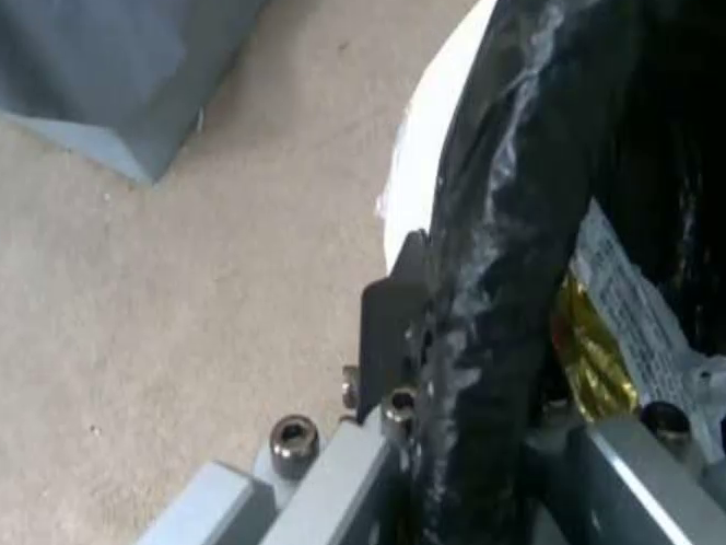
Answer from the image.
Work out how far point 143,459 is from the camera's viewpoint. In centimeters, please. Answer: 49.0 centimeters
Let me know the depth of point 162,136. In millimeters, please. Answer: 589 millimeters
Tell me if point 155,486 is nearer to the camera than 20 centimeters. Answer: nope
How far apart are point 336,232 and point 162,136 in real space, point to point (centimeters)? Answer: 22.2 centimeters
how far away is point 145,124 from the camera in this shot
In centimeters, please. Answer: 56.1 centimeters
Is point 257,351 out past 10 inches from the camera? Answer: yep
